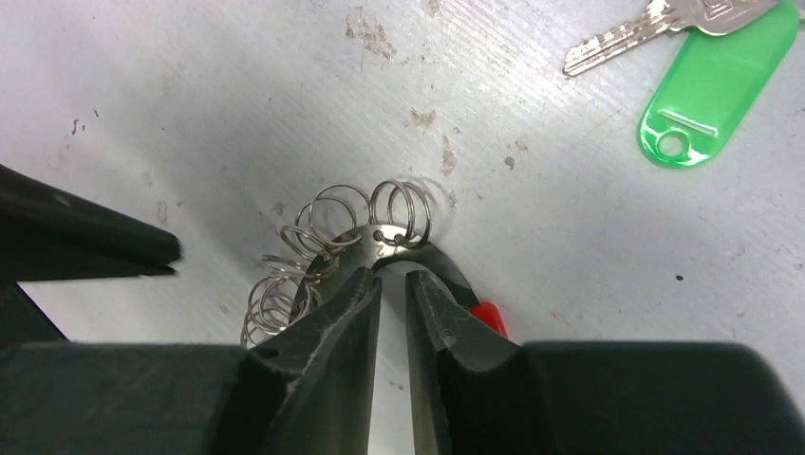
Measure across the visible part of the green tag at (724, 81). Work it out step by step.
Physical size: about 2.3 cm
Edge pixels: (680, 52), (753, 101)
Apparent size = sqrt((753 - 680)^2 + (101 - 52)^2) = 88 px
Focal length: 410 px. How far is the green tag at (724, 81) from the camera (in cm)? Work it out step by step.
Distance = focal length * physical size / apparent size = 410 * 2.3 / 88 = 10.7 cm
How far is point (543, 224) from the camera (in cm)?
13.4
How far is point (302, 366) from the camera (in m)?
0.064
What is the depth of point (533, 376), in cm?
3.6
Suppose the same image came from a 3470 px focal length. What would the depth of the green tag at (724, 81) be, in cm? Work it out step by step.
Distance = focal length * physical size / apparent size = 3470 * 2.3 / 88 = 90.7 cm
